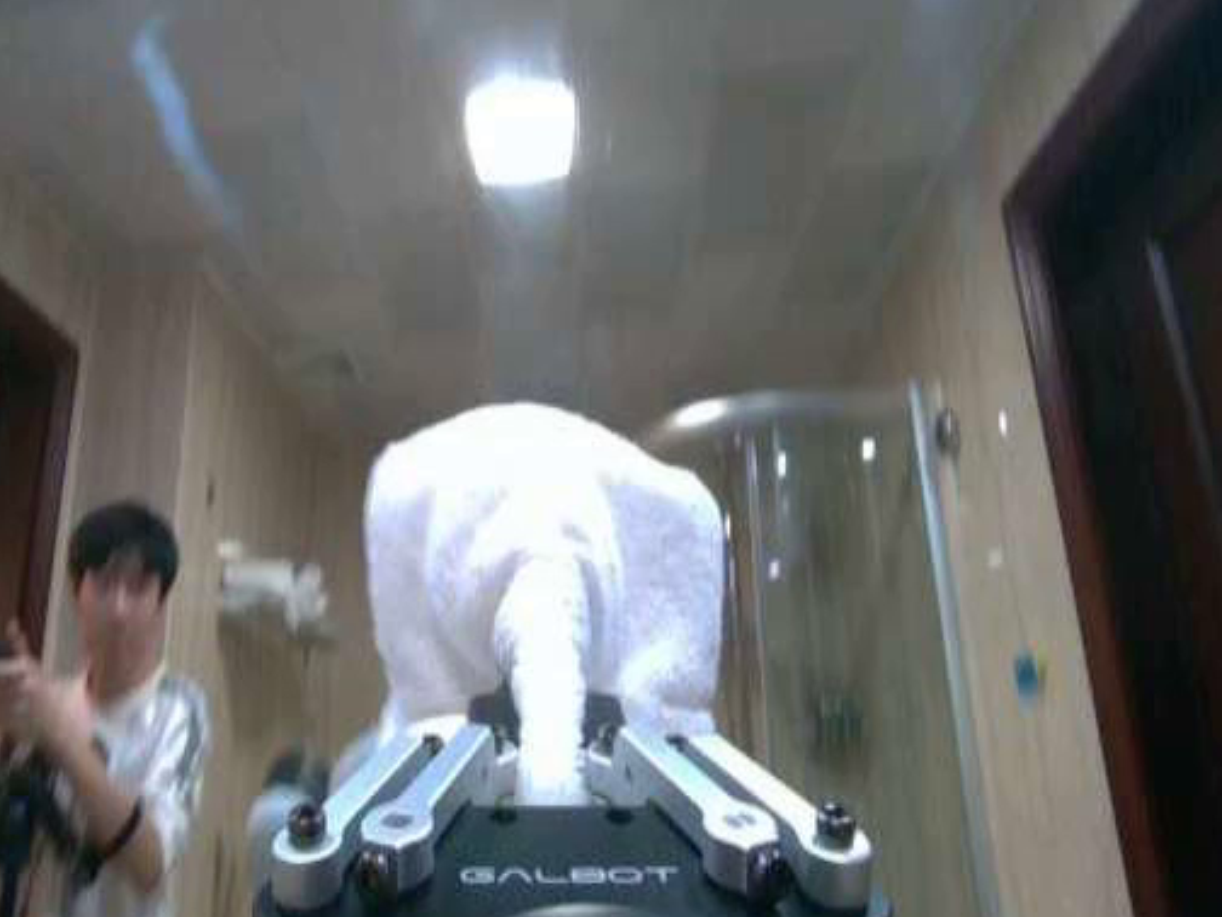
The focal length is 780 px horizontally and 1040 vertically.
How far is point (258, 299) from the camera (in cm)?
221.1
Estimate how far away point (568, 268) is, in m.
2.158
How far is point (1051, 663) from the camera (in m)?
1.495
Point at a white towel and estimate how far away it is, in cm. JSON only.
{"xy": [546, 556], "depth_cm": 18.9}
